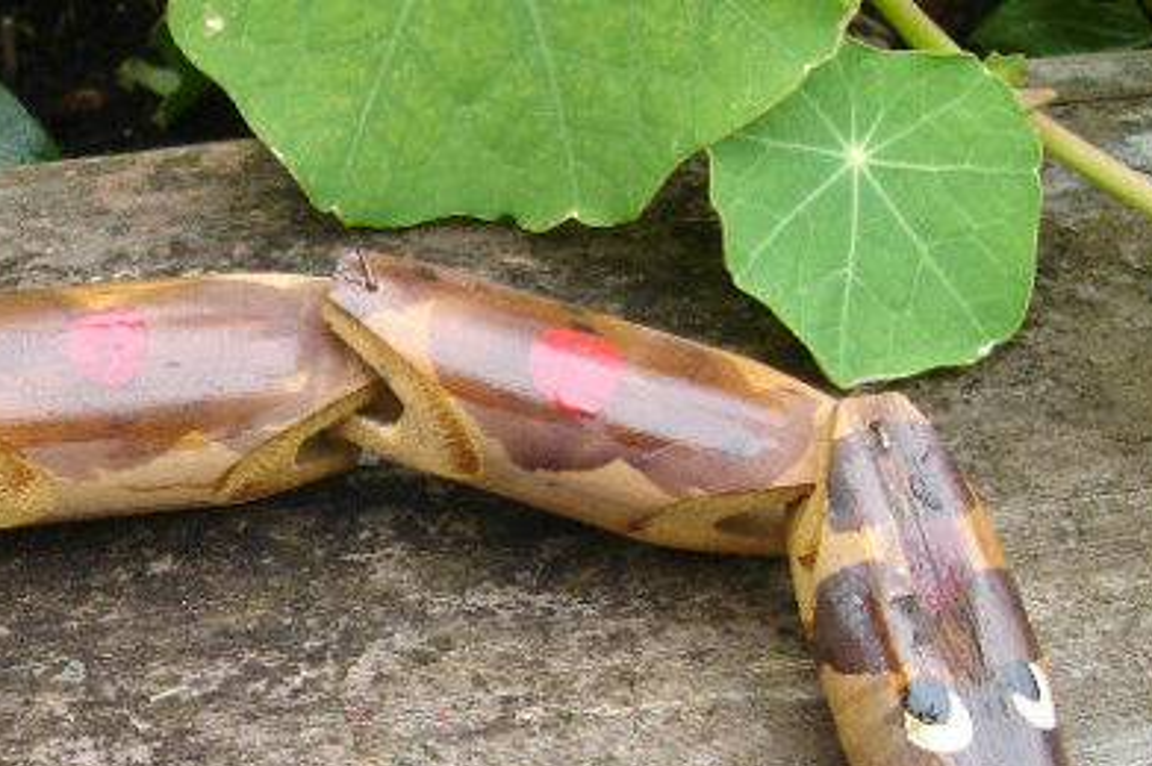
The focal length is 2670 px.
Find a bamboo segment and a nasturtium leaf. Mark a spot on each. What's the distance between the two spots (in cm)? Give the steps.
Bamboo segment: at (961, 761), depth ≈ 34.4 cm
Nasturtium leaf: at (885, 210), depth ≈ 40.9 cm
Gap across the image ≈ 8.1 cm
Depth gap = 40.9 − 34.4 = 6.5 cm
Distance = √(gap across the image² + depth gap²) = √(8.1² + 6.5²) = 10.4 cm
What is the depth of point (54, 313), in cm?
37.0
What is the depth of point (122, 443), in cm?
36.9
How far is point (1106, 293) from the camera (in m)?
0.43
